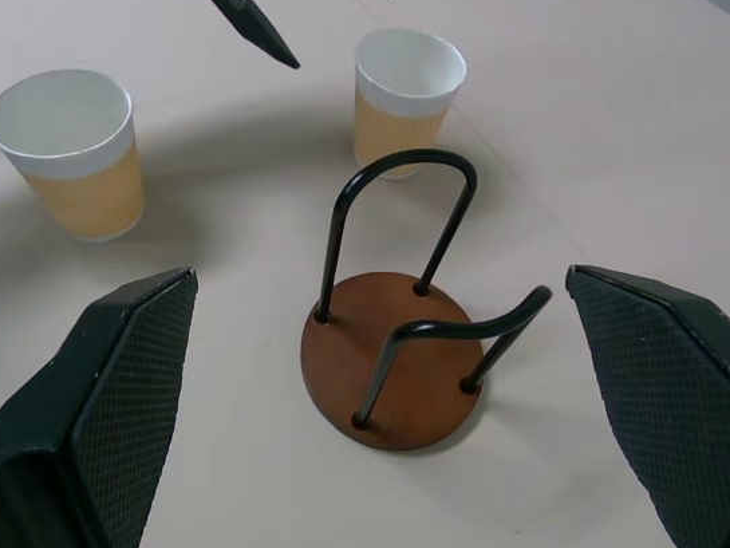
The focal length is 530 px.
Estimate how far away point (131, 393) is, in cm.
7.1
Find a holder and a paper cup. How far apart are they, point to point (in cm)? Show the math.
Holder: at (362, 322), depth ≈ 31.1 cm
Paper cup: at (60, 125), depth ≈ 30.4 cm
Difference across the image ≈ 20.9 cm
Depth difference = 31.1 - 30.4 = 0.7 cm
Total distance = sqrt(difference across the image^2 + depth difference^2) = sqrt(20.9^2 + 0.7^2) = 20.9 cm
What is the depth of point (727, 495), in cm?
6.3
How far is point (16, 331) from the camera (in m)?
0.294
